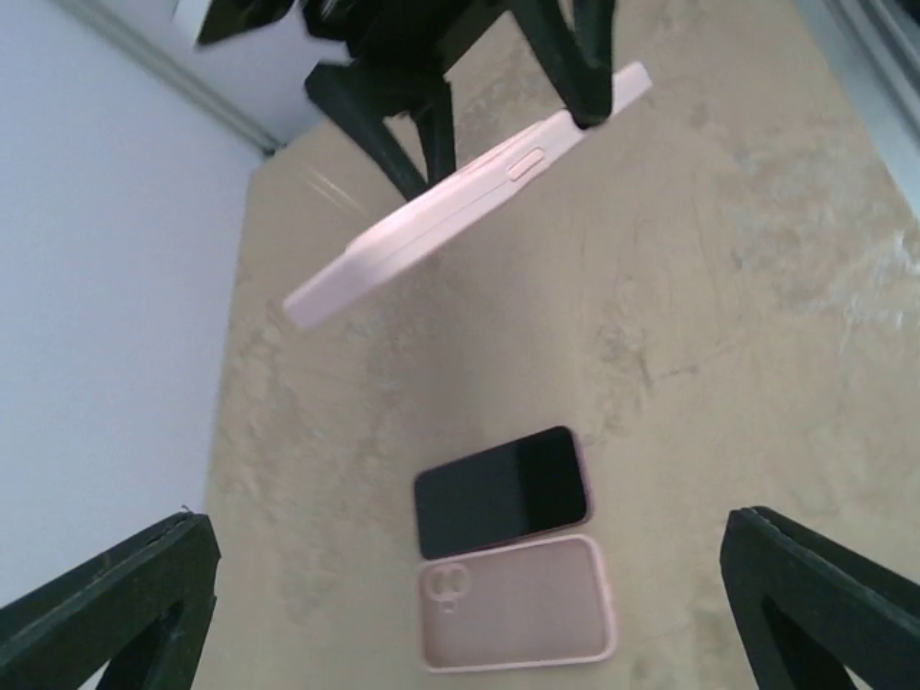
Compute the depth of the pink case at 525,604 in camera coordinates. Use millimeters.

384 millimeters

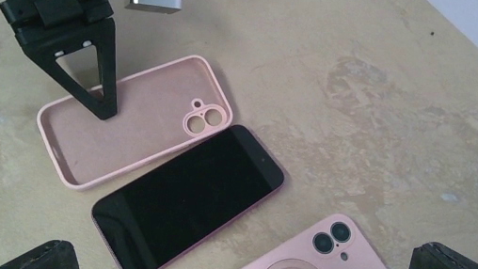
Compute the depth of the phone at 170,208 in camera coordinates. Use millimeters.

284 millimeters

